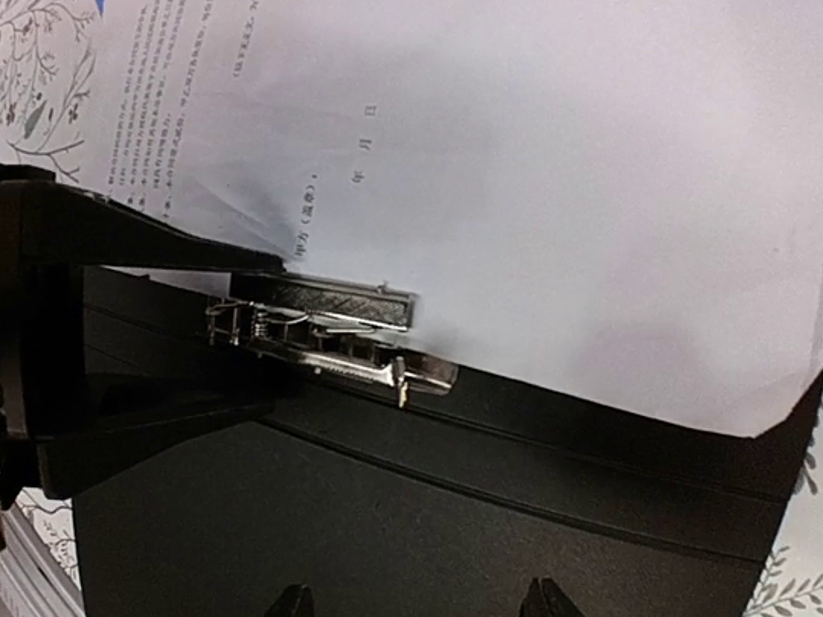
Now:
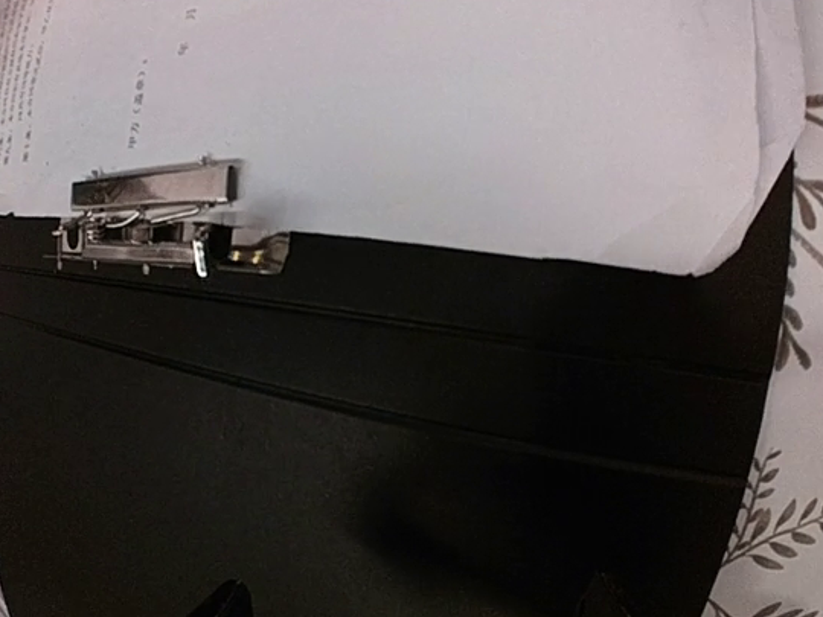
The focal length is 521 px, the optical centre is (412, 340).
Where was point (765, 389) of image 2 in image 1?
[785, 507]
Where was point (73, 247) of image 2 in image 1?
[229, 329]
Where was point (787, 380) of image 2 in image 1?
[800, 501]
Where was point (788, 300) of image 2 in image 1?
[809, 449]
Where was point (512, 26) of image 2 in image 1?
[652, 229]
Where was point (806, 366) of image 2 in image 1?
[814, 492]
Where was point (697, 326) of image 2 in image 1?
[746, 465]
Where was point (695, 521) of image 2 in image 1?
[727, 589]
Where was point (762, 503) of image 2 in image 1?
[772, 579]
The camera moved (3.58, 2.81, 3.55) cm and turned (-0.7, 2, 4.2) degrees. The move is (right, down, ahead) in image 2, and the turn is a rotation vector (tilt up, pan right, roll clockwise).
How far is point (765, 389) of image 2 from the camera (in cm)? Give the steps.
Same point in image 1: (785, 507)
Lens distortion: too large to triangulate
Depth by eye ~ 8.1 cm
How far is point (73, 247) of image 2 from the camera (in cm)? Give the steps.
Same point in image 1: (229, 329)
Lens distortion: too large to triangulate
Depth by eye ~ 14.1 cm
